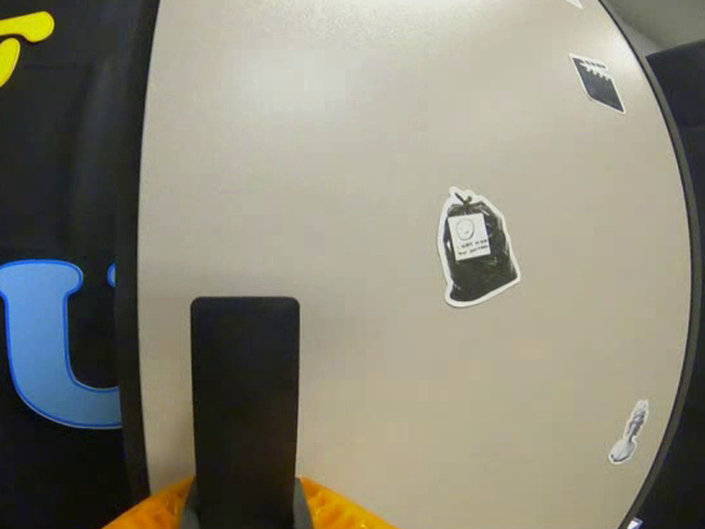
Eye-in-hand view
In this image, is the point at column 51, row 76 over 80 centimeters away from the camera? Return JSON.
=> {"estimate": false}
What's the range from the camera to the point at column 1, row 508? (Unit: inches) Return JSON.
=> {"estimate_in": 16.0}
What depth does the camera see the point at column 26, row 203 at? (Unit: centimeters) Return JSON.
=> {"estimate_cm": 49.0}
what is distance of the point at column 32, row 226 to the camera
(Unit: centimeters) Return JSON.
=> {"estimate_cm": 49.3}
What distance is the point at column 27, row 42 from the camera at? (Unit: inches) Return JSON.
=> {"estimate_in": 19.1}
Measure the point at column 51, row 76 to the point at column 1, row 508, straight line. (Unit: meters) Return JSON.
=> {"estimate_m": 0.864}
